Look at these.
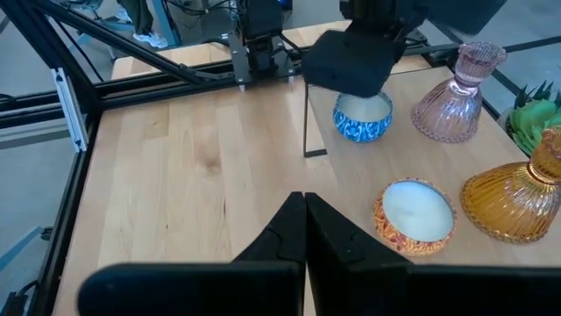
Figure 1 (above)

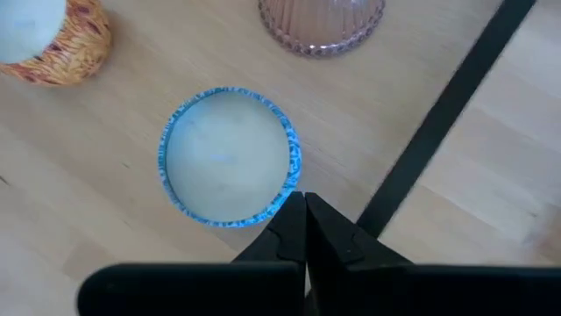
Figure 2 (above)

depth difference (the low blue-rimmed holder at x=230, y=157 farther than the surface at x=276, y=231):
2 inches
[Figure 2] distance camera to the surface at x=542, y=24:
11 inches
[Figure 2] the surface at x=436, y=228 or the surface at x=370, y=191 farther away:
The surface at x=436, y=228
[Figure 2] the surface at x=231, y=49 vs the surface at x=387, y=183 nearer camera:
The surface at x=387, y=183
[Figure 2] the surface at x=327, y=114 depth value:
6 inches
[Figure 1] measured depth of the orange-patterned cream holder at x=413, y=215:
9 inches
